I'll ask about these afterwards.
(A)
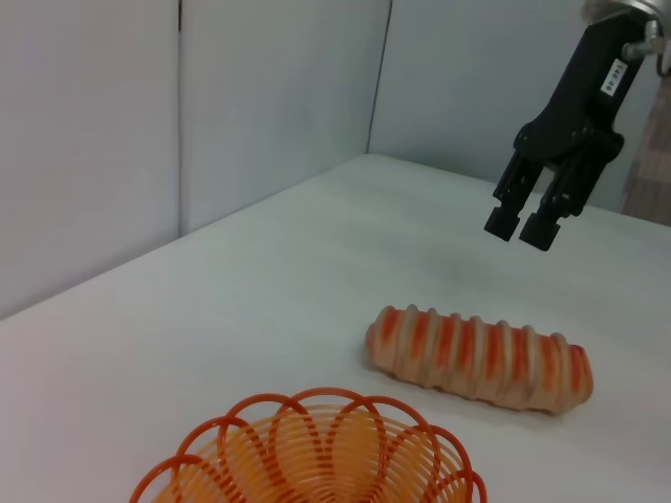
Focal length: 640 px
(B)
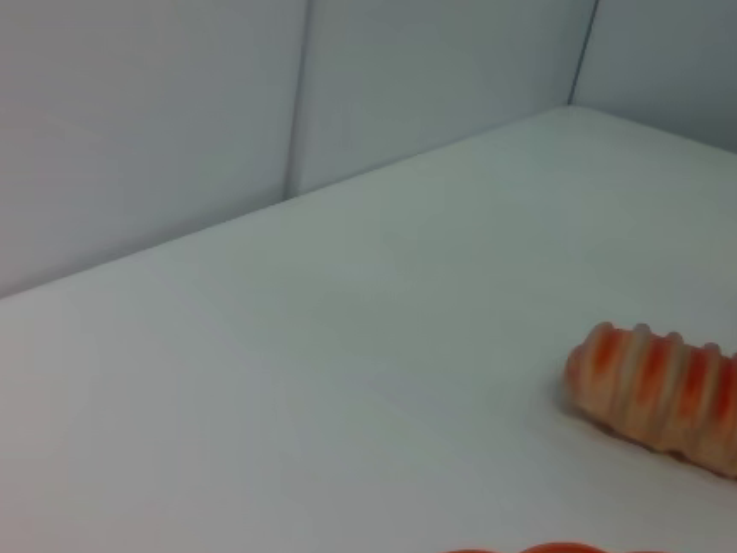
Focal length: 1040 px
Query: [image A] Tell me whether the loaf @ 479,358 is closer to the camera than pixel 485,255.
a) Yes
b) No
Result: a)
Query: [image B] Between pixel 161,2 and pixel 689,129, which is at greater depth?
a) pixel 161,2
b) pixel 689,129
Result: b)
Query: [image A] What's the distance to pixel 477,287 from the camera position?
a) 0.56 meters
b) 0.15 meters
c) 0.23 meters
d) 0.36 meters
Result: a)
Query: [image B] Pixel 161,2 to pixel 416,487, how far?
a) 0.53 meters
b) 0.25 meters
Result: b)
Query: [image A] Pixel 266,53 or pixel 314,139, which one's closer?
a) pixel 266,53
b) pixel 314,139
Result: a)
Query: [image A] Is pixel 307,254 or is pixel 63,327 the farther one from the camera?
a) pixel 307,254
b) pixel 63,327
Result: a)
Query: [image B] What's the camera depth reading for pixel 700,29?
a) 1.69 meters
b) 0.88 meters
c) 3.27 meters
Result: b)
